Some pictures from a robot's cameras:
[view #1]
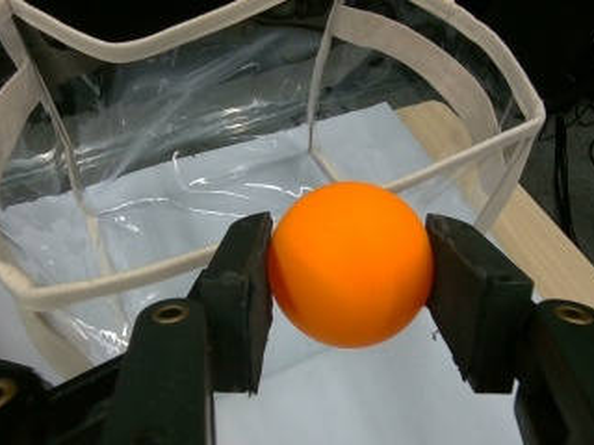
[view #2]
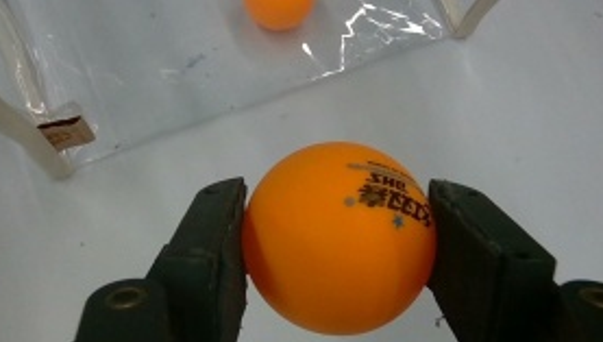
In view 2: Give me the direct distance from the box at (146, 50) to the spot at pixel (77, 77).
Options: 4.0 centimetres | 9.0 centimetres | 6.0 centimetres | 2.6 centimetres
4.0 centimetres
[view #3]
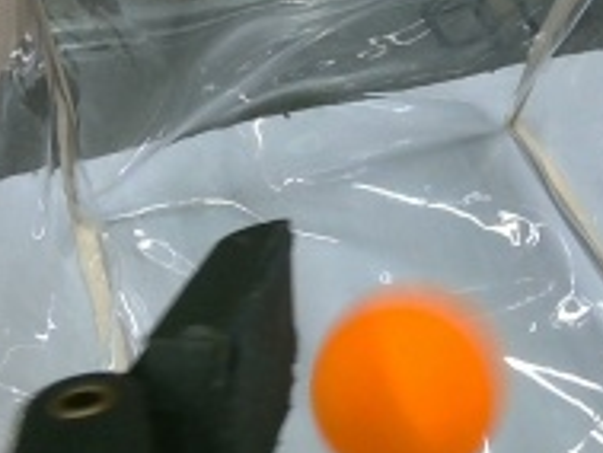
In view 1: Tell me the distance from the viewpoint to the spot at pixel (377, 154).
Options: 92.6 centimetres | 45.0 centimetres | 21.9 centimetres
45.0 centimetres
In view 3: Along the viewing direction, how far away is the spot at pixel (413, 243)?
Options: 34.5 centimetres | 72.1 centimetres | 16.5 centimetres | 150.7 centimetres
34.5 centimetres
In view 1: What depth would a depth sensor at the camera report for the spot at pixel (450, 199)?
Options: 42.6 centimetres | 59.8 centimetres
42.6 centimetres
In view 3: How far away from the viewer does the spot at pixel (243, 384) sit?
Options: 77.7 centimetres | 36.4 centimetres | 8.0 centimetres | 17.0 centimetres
8.0 centimetres
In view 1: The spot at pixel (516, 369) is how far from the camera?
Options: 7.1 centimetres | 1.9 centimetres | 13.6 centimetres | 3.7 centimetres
7.1 centimetres
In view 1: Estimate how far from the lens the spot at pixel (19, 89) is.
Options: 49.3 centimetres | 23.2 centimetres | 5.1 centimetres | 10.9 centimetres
23.2 centimetres
